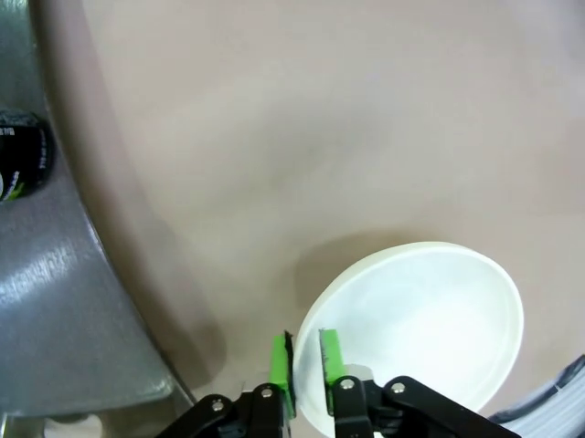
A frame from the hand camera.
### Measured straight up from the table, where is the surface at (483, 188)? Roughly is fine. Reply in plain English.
It's 0 cm up.

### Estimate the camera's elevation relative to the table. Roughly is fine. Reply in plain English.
The camera is at 16 cm.

